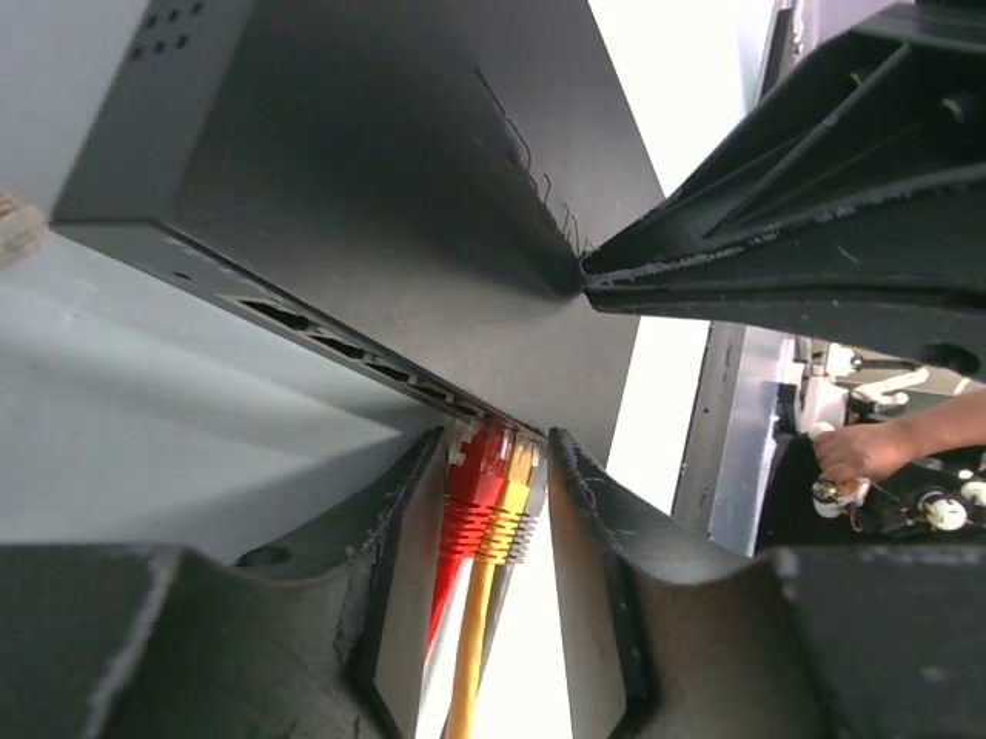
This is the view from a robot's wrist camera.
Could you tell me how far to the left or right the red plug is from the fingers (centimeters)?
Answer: Left by 0.3 cm
